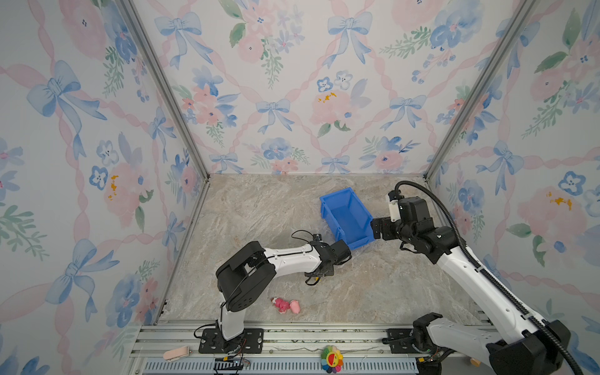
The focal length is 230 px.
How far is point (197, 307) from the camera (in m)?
0.826
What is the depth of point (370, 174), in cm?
125.6
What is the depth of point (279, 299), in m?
0.820
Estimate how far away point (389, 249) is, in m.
0.968
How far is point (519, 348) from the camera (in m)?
0.383
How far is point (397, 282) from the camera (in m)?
0.880
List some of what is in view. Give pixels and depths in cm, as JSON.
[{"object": "blue plastic bin", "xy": [342, 212], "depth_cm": 107.5}, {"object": "pink plush toy", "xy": [282, 306], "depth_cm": 79.3}, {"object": "aluminium frame rail", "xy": [366, 343], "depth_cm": 76.8}]
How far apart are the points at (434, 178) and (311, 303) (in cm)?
90.0
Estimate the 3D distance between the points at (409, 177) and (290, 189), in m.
0.621
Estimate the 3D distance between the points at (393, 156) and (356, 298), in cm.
70.8
